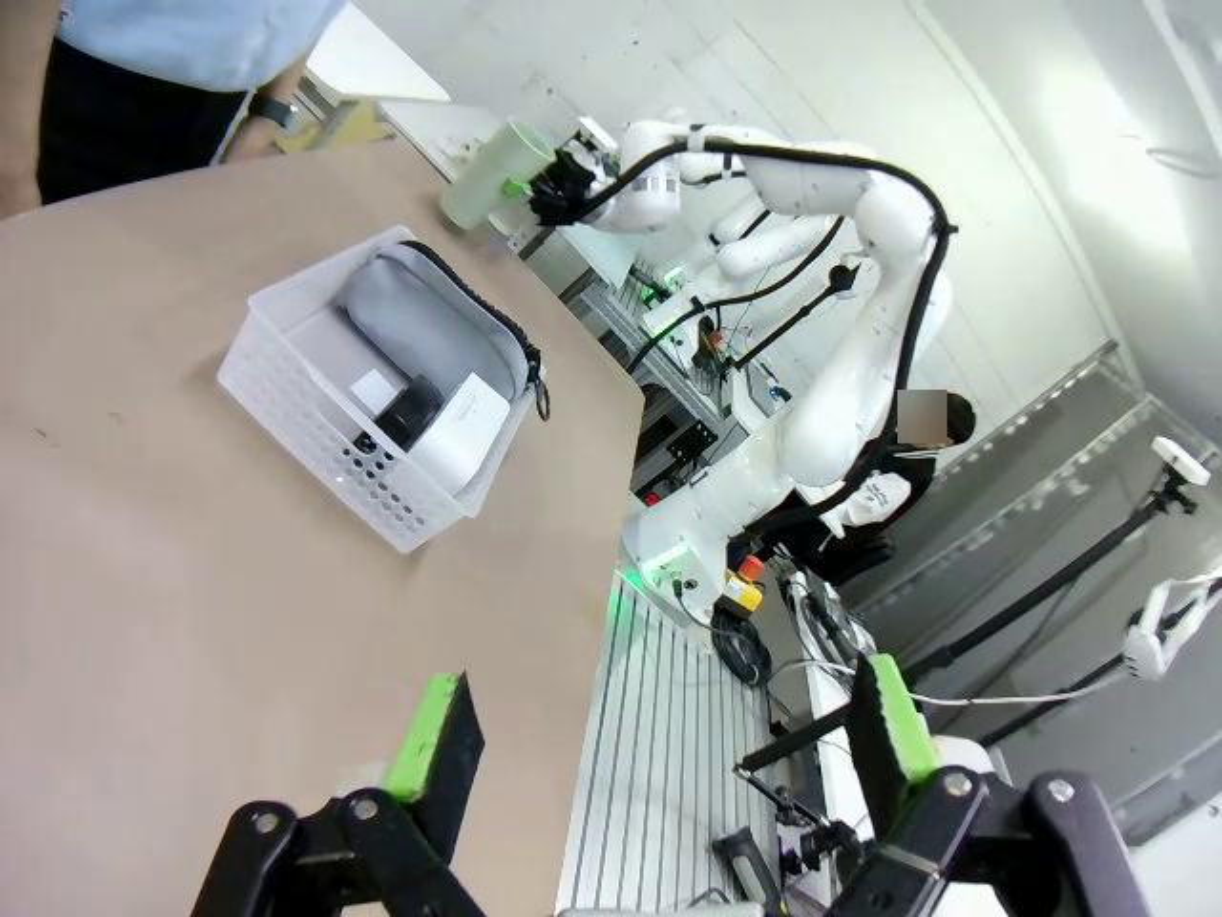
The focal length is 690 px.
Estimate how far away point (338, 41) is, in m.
1.089
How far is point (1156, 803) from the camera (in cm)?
172.4
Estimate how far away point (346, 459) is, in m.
0.453
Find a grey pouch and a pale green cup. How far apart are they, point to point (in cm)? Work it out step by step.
Grey pouch: at (409, 304), depth ≈ 60.2 cm
Pale green cup: at (516, 153), depth ≈ 88.4 cm
Difference in the image plane ≈ 29.0 cm
Depth difference = 88.4 − 60.2 = 28.2 cm
Distance = √(difference in the image plane² + depth difference²) = √(29.0² + 28.2²) = 40.5 cm
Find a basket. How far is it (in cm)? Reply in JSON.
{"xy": [294, 362], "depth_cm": 41.6}
